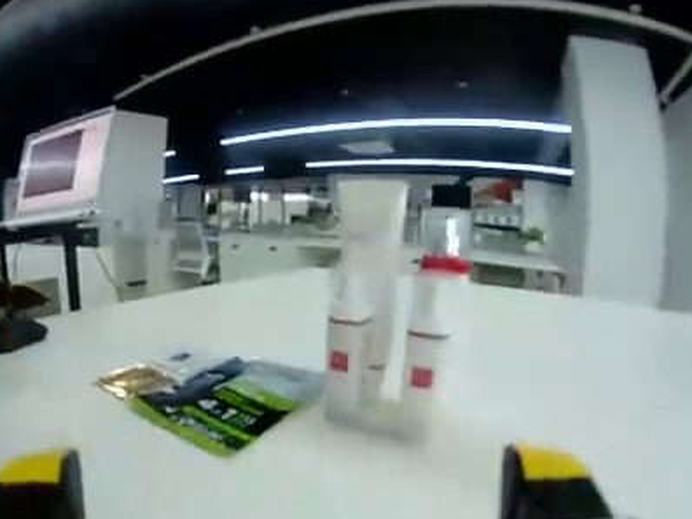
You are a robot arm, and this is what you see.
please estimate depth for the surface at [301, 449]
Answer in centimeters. 24 centimeters
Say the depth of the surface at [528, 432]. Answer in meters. 0.27 meters
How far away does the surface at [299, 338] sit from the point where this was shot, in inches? 20 inches
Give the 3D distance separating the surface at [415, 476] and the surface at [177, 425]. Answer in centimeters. 19 centimeters
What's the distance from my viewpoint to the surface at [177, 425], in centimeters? 25 centimeters
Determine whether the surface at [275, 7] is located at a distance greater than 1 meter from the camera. yes
